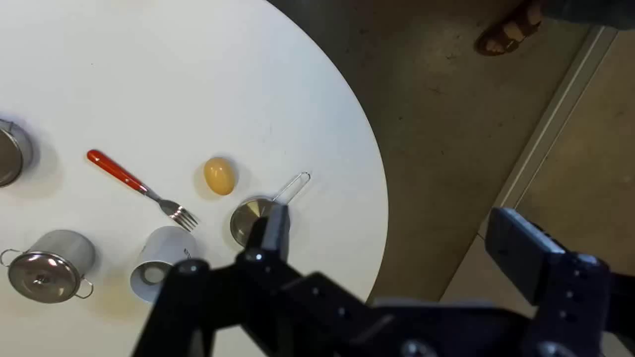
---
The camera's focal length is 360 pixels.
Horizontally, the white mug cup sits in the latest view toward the left.
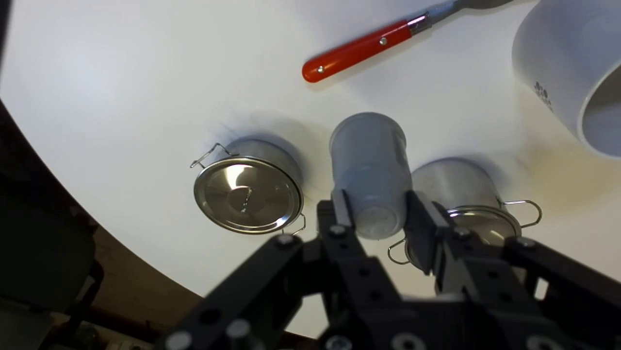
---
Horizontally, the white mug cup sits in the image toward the right.
